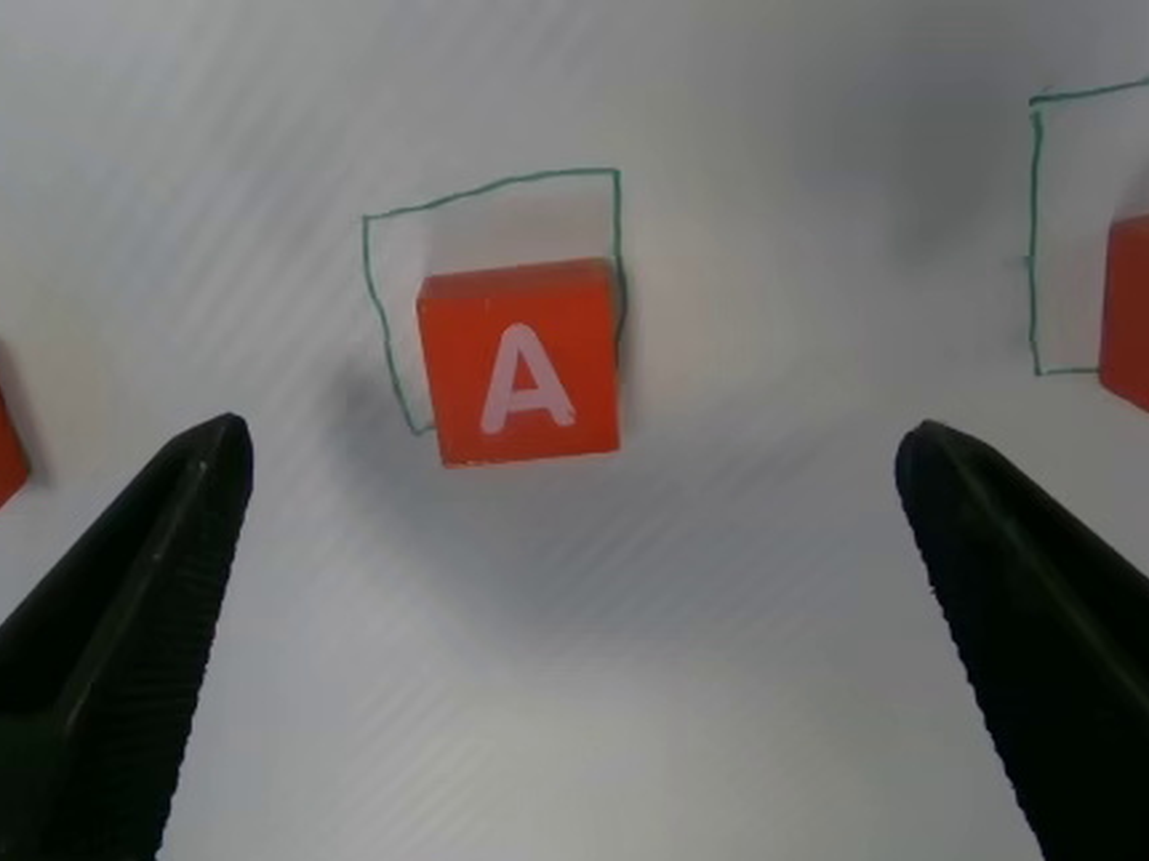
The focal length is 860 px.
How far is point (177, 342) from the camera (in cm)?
14.8
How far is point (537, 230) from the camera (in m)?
0.14
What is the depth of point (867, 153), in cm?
13.4
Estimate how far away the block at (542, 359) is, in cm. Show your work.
Actual size: about 2.9 cm
Endpoints: (427, 371), (615, 353)
Size in pixels = sqrt((615 - 427)^2 + (371 - 353)^2) = 189 px
Depth = focal length * actual size / size in pixels = 860 * 2.9 / 189 = 13.2 cm
